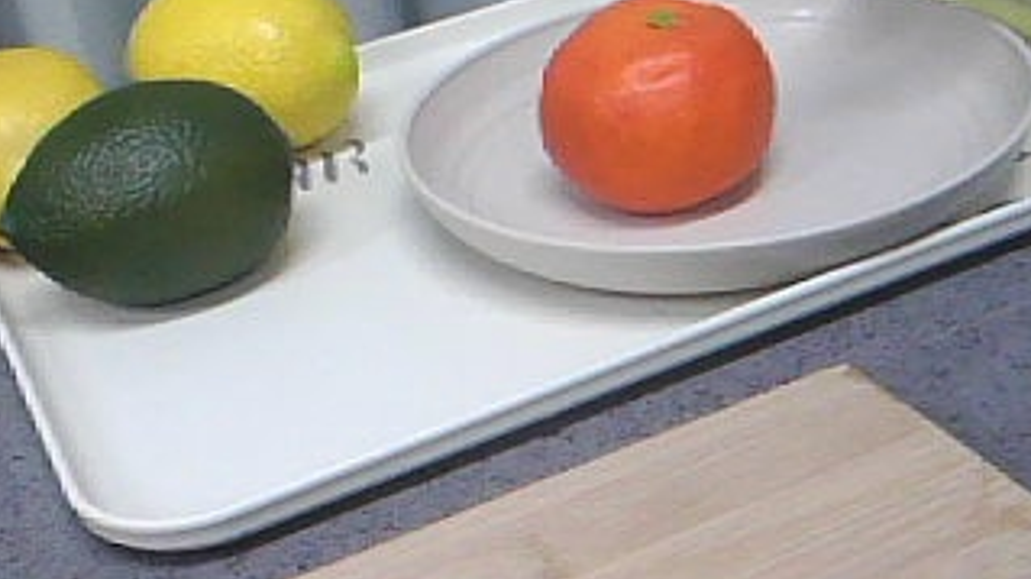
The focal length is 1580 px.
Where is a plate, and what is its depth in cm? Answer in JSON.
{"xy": [913, 98], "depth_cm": 52.9}
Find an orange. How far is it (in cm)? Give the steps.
Location: (660, 92)
Edge pixels: (541, 105), (774, 105)
Apparent size = 774 − 541 = 233 px
Real size ≈ 6.8 cm
Distance = focal length × real size / apparent size = 1580 × 6.8 / 233 = 46.1 cm
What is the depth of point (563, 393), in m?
0.405
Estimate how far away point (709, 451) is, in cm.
36.6
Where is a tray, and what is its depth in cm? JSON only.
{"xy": [386, 347], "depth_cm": 44.8}
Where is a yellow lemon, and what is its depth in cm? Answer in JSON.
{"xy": [266, 33], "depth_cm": 52.5}
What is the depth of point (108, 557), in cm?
38.8
